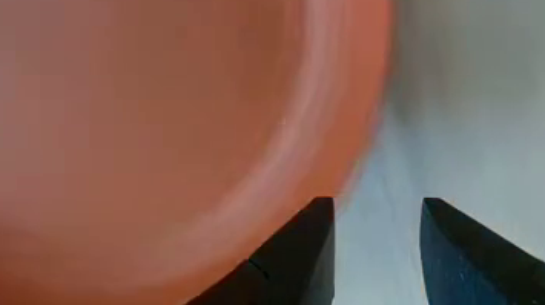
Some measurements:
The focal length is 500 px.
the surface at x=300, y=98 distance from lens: 14.6 centimetres
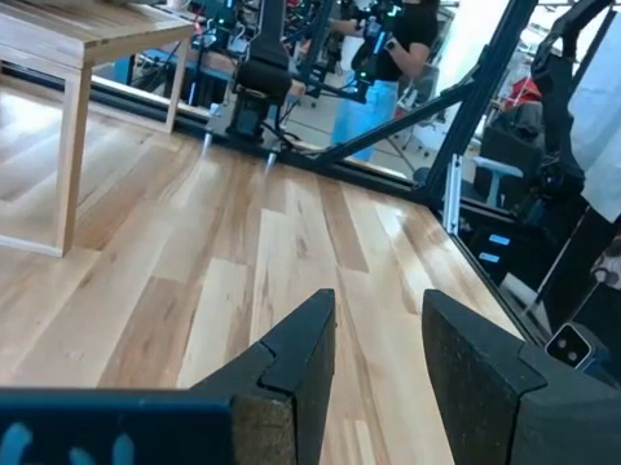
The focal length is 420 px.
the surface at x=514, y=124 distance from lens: 244.9 centimetres
